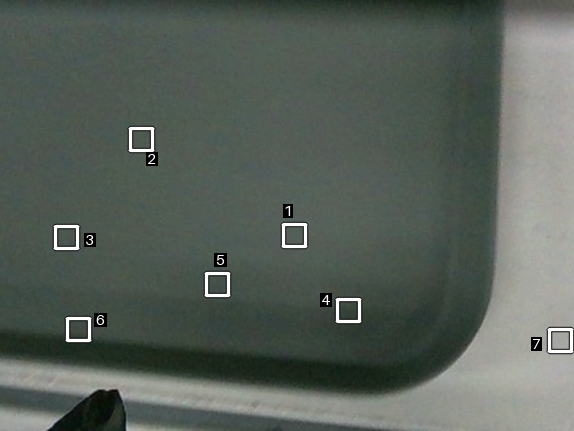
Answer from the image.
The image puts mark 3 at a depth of 8 inches.
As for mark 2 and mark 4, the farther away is mark 2.
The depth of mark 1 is 7 inches.
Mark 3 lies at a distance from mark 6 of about 1 inch.
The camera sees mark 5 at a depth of 7 inches.
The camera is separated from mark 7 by 7 inches.
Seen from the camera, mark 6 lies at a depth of 7 inches.
